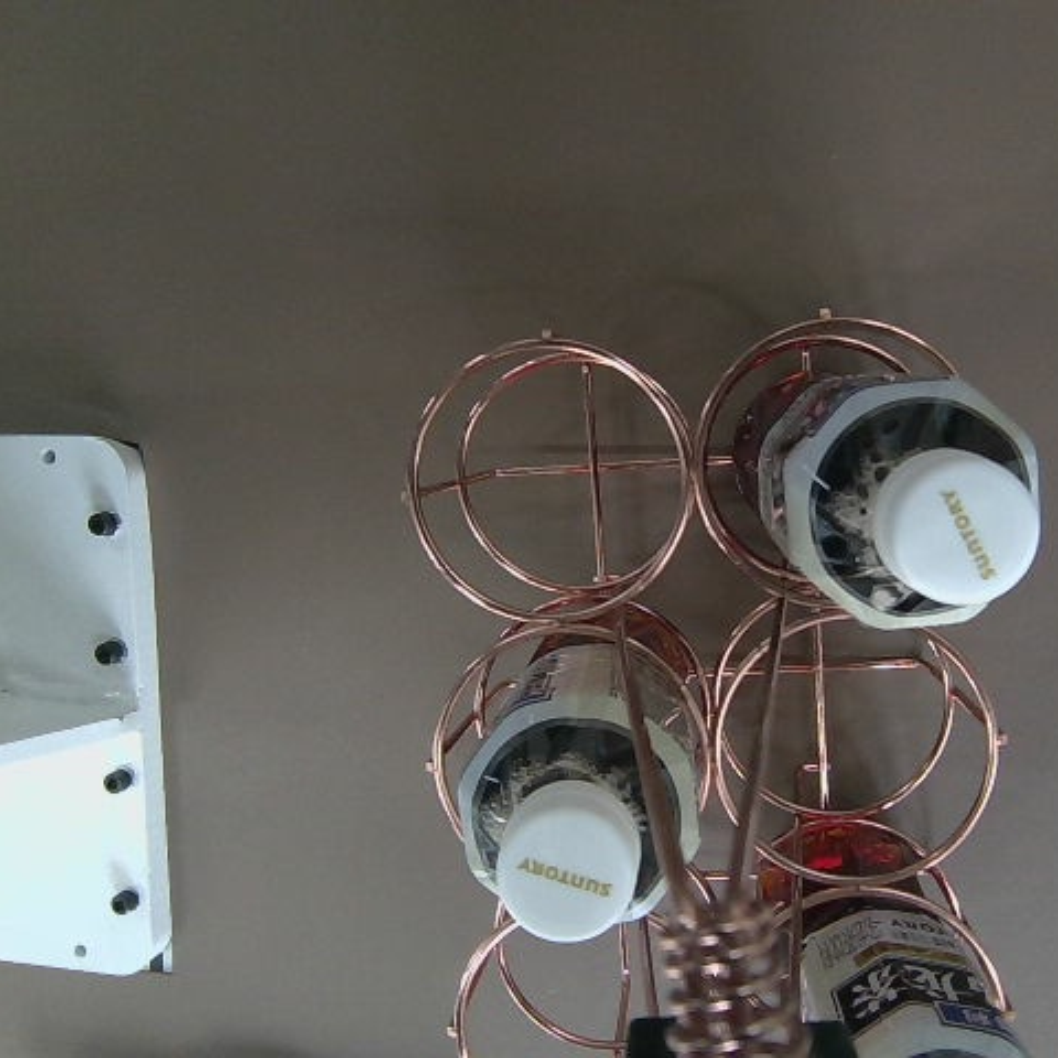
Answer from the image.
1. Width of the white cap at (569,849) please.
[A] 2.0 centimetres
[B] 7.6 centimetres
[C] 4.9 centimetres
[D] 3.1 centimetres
[D]
